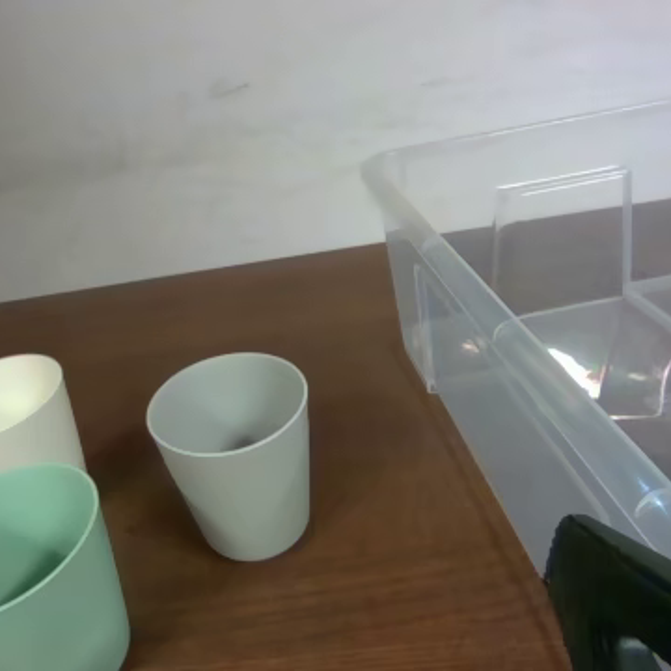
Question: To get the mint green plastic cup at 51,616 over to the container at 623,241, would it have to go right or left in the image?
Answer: Right.

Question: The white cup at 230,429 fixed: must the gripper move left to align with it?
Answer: Yes.

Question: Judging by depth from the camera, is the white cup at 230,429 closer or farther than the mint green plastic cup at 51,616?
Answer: Farther.

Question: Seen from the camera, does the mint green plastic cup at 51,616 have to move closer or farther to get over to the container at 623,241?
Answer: Farther.

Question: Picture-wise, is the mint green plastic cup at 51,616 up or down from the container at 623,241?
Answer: Down.

